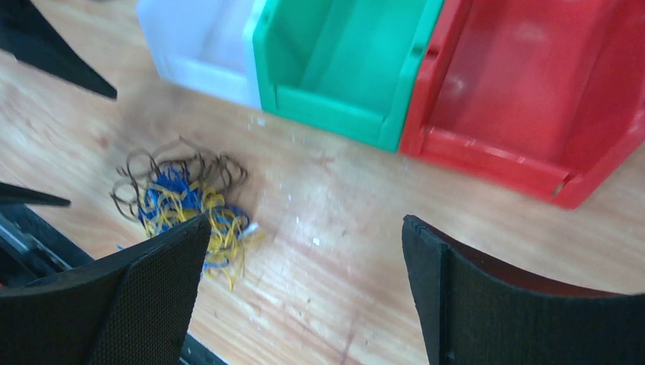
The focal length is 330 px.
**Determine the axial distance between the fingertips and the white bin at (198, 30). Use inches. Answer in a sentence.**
Only counting the approach direction, the white bin at (198, 30) is forward of the fingertip plane by 9.8 inches.

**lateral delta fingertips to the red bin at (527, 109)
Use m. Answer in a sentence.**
Measured sideways from the fingers, the position of the red bin at (527, 109) is 0.166 metres to the right.

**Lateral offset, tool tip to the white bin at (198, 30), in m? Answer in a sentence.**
The lateral move that lines the hand up with the white bin at (198, 30) is 0.119 metres to the left.

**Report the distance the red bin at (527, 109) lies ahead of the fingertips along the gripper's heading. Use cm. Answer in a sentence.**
The gripper's remaining advance to be level with the red bin at (527, 109) is 12.2 centimetres.

